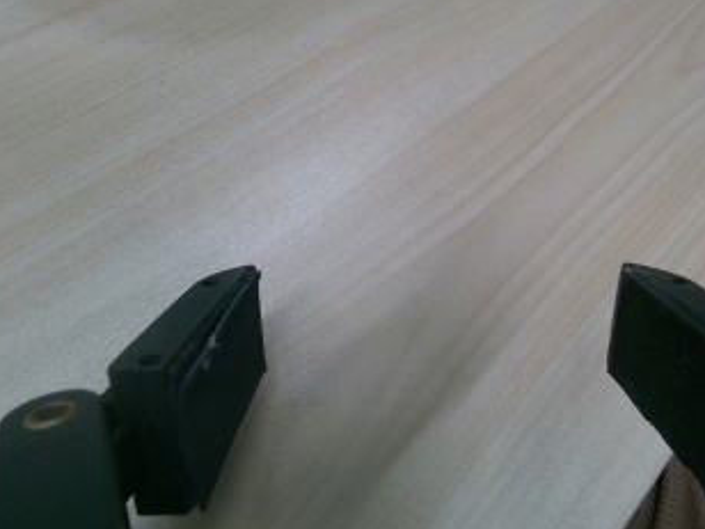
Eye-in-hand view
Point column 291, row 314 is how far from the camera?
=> 12.1 cm
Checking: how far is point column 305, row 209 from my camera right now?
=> 13.0 cm
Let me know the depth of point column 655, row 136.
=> 15.9 cm
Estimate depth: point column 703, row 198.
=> 15.4 cm
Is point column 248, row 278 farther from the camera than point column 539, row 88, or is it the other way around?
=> point column 539, row 88
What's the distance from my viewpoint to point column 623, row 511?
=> 11.9 cm
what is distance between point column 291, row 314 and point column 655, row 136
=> 13.4 cm
